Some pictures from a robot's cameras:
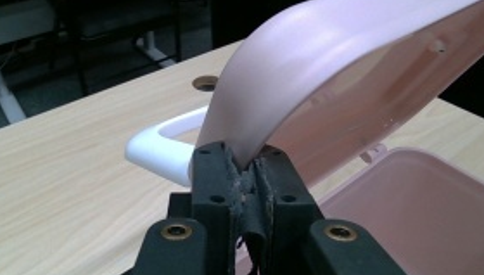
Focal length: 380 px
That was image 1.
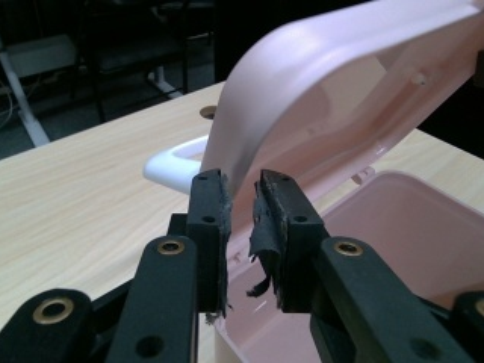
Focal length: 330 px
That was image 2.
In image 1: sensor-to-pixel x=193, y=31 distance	2.277 meters.
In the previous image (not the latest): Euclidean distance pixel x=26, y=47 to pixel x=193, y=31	0.928 meters.
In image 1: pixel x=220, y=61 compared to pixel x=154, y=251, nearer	Pixel x=154, y=251.
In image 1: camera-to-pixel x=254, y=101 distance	0.100 meters.
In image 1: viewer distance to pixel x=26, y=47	1.869 meters.
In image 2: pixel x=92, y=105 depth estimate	1.767 meters.
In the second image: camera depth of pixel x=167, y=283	0.060 meters.
